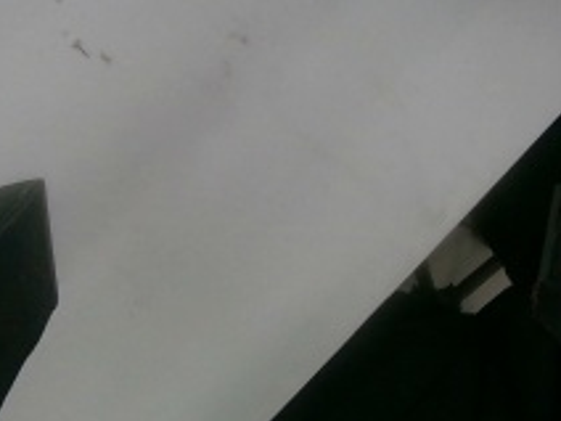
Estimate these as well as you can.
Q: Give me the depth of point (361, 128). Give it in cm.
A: 23.8 centimeters
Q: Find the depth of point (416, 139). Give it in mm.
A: 244 millimeters
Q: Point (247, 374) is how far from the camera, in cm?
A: 24.9 centimeters
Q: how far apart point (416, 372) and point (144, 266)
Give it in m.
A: 0.230 meters
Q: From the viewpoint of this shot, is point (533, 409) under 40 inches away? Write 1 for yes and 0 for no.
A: 1
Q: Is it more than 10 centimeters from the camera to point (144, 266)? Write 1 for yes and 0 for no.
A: 1
